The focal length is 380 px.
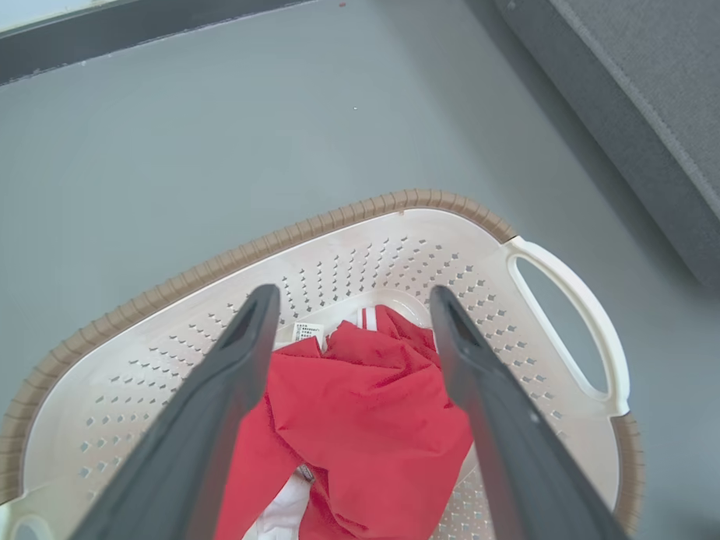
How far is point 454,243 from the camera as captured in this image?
0.269 m

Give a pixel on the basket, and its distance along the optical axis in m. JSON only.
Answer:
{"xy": [319, 224], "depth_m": 0.227}

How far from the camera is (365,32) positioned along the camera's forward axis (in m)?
0.453

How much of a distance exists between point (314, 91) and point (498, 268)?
0.970 ft

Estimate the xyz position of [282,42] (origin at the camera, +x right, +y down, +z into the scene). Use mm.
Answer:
(-88, -259, 428)

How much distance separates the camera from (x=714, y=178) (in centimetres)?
30.5

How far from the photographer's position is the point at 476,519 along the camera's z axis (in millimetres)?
248

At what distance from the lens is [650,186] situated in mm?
363

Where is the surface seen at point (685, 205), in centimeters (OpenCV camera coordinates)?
(29.5, -5.9, 33.7)

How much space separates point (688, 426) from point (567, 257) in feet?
0.744

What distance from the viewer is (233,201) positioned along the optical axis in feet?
1.221

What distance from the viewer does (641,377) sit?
40.1 centimetres

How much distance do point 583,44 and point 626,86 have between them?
0.192ft

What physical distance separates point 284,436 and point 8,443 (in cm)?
13.9

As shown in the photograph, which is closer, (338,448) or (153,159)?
(338,448)

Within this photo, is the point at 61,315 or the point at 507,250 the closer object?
the point at 507,250

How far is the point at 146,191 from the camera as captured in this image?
35.9cm

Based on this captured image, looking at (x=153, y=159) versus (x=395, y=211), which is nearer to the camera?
(x=395, y=211)
